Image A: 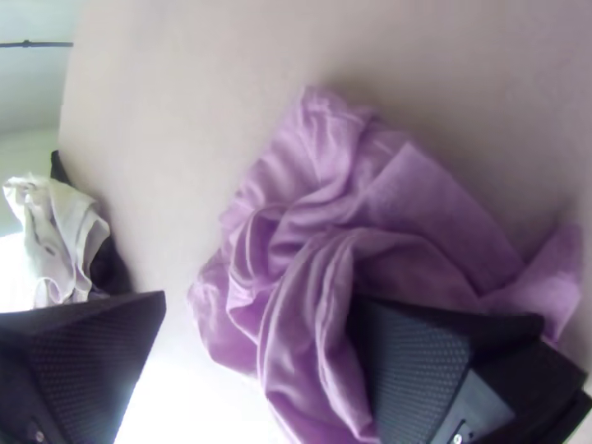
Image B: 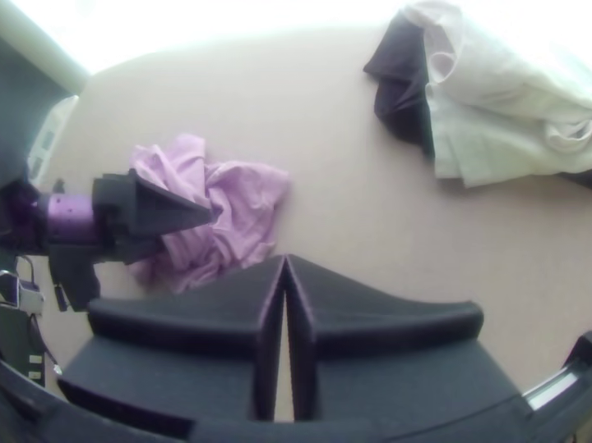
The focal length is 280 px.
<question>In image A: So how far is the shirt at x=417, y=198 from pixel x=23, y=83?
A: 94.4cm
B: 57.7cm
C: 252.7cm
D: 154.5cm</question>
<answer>D</answer>
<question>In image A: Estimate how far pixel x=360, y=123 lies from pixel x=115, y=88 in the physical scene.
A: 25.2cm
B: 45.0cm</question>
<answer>A</answer>
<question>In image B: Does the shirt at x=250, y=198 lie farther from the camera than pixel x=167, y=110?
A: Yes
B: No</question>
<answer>B</answer>
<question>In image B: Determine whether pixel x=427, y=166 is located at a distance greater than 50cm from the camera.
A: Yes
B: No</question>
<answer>B</answer>
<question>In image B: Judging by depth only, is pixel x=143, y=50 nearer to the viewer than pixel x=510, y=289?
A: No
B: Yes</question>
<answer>A</answer>
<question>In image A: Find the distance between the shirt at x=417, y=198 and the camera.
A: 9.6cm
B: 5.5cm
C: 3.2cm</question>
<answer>A</answer>
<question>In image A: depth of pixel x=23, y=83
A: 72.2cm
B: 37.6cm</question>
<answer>A</answer>
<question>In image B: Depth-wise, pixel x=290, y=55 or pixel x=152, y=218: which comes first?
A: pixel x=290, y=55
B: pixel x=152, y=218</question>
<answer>B</answer>
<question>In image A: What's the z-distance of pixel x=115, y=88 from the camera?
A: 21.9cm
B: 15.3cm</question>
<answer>A</answer>
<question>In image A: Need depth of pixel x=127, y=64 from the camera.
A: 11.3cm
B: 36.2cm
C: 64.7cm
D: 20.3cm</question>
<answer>D</answer>
